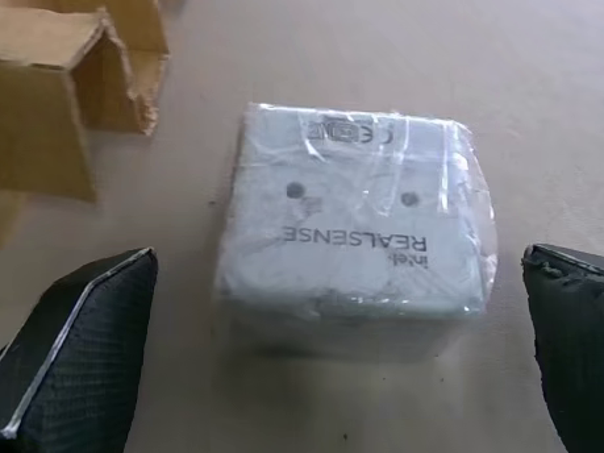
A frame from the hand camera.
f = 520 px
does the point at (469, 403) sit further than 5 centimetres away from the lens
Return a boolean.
true
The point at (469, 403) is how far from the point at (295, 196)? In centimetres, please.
around 4.9 centimetres
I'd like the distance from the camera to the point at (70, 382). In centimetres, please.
around 6.3 centimetres
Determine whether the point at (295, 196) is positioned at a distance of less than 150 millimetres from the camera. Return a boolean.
true
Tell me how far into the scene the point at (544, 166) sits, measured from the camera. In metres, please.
around 0.129 metres
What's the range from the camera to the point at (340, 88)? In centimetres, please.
around 13.8 centimetres
